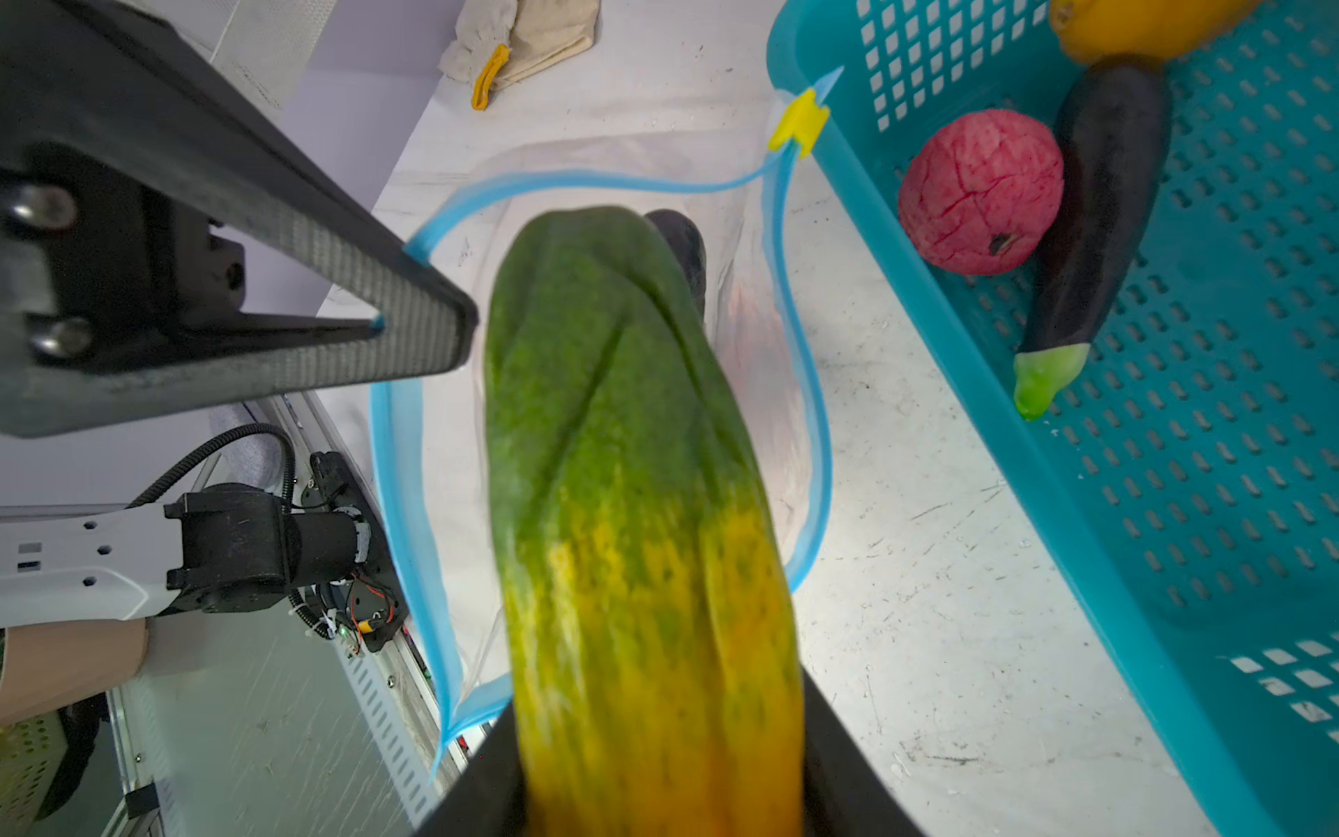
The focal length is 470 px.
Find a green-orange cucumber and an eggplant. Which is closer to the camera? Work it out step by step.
Green-orange cucumber: pixel (630, 471), depth: about 6.4 cm
Eggplant: pixel (1093, 217), depth: about 21.5 cm
Compare the depths: 6.4 < 21.5
Answer: green-orange cucumber
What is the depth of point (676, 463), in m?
0.065
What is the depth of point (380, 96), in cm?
53.3
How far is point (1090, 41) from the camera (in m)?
0.219
